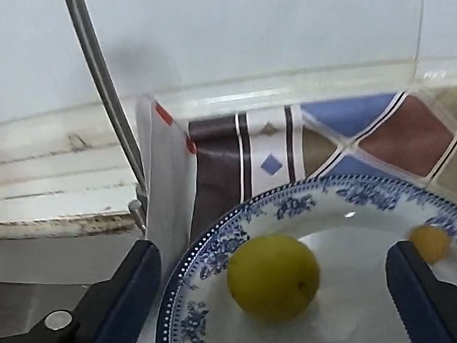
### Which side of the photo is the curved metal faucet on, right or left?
left

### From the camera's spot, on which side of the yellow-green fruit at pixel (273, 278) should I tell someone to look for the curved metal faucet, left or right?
left

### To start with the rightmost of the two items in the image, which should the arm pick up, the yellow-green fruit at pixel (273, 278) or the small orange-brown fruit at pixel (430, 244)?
the small orange-brown fruit

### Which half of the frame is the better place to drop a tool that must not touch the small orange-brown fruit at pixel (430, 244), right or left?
left

